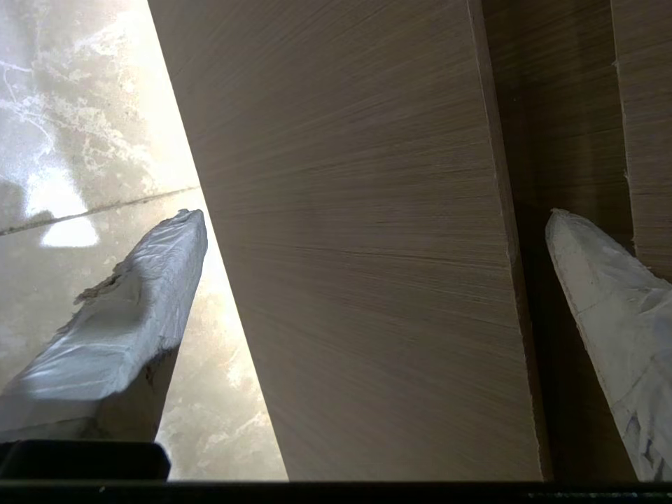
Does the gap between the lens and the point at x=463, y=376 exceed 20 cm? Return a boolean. False
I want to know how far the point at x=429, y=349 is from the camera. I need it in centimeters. 16.3 cm
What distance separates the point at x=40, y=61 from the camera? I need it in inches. 14.7 in
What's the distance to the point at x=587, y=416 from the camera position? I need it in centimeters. 12.9 cm
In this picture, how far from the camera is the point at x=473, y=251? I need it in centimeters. 13.2 cm
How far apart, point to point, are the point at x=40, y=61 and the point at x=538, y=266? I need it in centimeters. 42.0 cm
